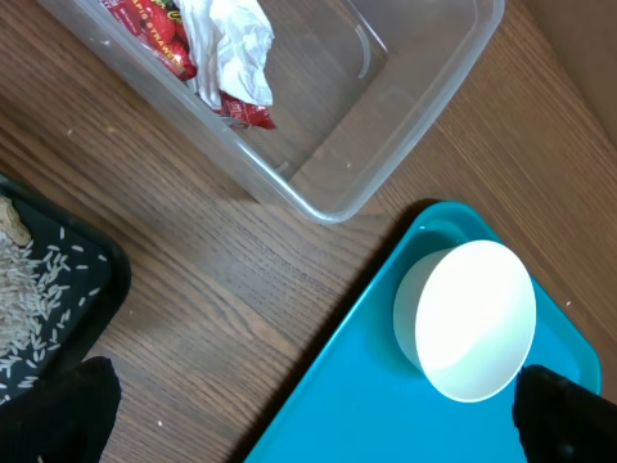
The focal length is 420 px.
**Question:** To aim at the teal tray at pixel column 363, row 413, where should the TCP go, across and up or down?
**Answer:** Right by 36 mm, down by 197 mm.

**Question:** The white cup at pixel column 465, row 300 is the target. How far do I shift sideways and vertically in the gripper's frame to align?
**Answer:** Right by 122 mm, down by 129 mm.

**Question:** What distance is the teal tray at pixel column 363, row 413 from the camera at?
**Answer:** 324 mm.

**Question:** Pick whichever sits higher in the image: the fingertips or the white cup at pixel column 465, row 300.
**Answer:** The white cup at pixel column 465, row 300.

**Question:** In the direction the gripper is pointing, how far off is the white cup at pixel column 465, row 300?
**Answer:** 214 mm.

